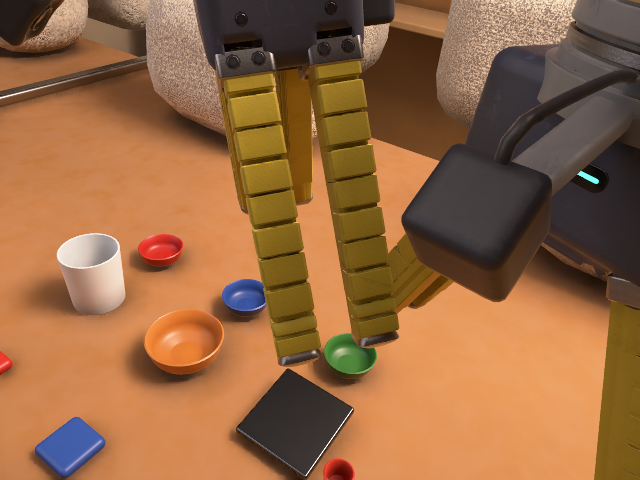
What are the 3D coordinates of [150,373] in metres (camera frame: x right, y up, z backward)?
(-0.217, -0.171, -0.656)

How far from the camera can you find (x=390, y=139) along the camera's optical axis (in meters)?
2.828

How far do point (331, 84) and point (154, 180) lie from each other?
942 mm

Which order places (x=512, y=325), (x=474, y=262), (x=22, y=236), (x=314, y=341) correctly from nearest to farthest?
(x=474, y=262), (x=314, y=341), (x=512, y=325), (x=22, y=236)

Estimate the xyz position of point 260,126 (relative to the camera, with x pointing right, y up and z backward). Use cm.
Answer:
(-2.0, 3.8, -17.0)

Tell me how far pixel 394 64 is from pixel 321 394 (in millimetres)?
2306

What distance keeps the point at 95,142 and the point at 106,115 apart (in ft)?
0.508

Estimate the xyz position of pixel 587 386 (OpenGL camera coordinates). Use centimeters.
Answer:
(36.4, -19.9, -69.7)

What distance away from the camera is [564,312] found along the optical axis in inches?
32.17

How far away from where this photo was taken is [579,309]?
0.826 meters

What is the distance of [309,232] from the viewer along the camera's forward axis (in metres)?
0.940

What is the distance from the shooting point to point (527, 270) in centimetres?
90.0

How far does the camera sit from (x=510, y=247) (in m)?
0.100

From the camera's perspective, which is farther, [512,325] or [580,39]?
[512,325]

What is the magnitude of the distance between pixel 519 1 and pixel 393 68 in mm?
1562

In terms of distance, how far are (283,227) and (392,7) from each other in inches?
3.80

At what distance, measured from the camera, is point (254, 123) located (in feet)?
0.551

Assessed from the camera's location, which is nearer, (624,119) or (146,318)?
(624,119)

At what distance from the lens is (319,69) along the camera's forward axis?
17.0 centimetres

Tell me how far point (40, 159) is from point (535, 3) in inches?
43.37

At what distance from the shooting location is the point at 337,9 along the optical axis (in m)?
0.164

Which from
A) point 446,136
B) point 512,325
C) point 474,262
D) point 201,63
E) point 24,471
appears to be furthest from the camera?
point 446,136

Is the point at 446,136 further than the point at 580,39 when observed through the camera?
Yes
